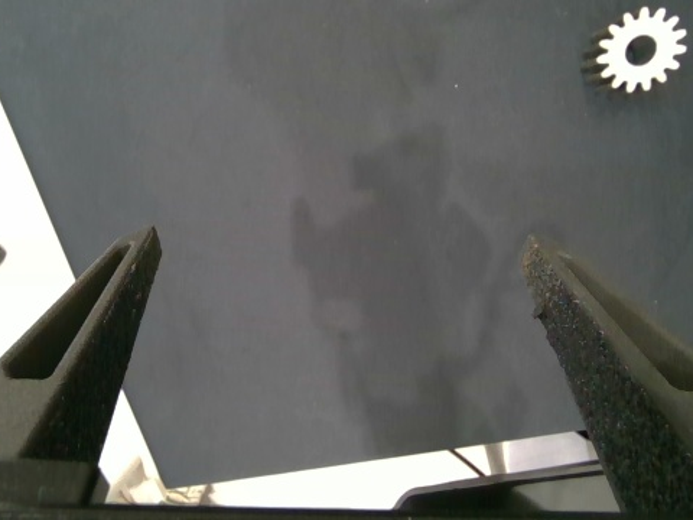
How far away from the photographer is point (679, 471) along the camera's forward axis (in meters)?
0.074

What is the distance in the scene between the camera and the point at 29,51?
1.033 feet

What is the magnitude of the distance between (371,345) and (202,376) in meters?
0.140

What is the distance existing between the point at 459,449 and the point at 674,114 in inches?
10.43

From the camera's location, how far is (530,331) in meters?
0.337

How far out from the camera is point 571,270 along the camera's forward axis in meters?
0.112

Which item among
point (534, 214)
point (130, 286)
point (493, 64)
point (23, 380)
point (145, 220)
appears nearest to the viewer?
point (23, 380)

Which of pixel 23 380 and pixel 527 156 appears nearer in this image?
pixel 23 380

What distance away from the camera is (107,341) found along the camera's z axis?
8.6cm

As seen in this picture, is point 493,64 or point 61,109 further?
point 61,109

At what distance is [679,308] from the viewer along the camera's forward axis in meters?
0.324

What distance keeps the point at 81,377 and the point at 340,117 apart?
0.265 m

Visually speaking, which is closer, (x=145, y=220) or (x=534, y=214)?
(x=534, y=214)

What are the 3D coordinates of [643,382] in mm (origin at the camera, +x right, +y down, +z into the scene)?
(50, 21, 83)

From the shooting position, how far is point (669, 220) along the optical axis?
310mm

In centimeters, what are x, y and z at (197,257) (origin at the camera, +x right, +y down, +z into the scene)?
(-11.3, -0.2, 34.5)

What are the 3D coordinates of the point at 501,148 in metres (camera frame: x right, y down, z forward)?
(0.097, -0.071, 0.307)

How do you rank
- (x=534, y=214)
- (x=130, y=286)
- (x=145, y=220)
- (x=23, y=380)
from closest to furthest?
(x=23, y=380) < (x=130, y=286) < (x=534, y=214) < (x=145, y=220)

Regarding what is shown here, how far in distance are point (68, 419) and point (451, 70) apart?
29.0cm

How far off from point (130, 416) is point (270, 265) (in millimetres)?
194

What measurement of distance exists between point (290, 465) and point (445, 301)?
0.188 meters

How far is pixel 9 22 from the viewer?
311 mm

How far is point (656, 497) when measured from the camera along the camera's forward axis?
80 millimetres
